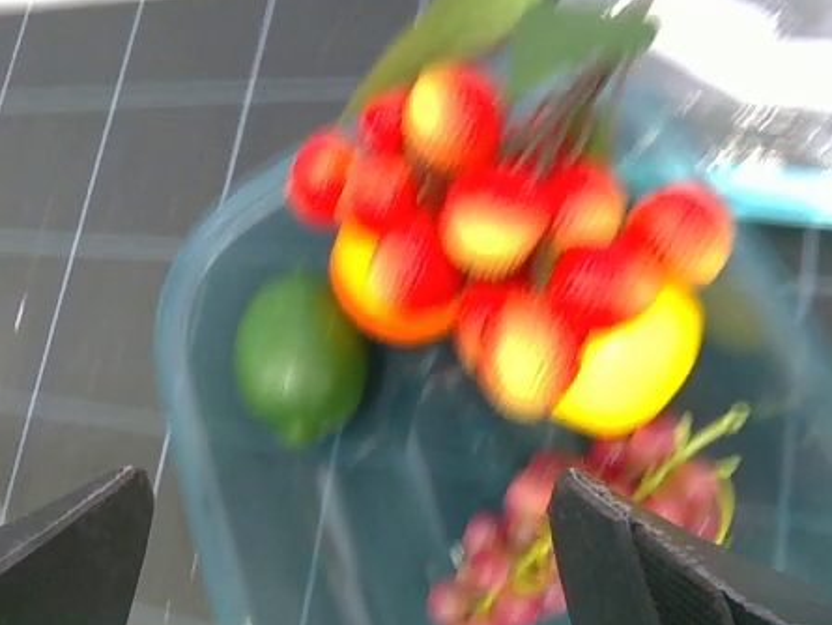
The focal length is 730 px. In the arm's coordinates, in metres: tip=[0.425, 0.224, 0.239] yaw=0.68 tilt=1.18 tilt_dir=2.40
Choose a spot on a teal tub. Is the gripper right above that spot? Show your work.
Teal tub: pixel (180, 423)
Where the gripper would land: (489, 555)
Offset right in the image ≈ -0.134 m
Offset up in the image ≈ 0.058 m
Image right, in the arm's axes = (cos(yaw), sin(yaw)) = (cos(0.68), sin(0.68)) = (0.778, 0.629)
Image up, in the arm's axes = (-sin(yaw), cos(yaw)) = (-0.629, 0.778)
Move = offset right · image right + offset up · image up = -0.134 · (0.778, 0.629) + 0.058 · (-0.629, 0.778) = (-0.141, -0.039) m
Target = tip + move = (0.425, 0.224) + (-0.141, -0.039) = (0.284, 0.185) m
Distance to move = √((-0.141)² + (-0.039)²) = 0.146 m
Lined up (within 0.02 m)? 0.146 ≥ 0.02, so no
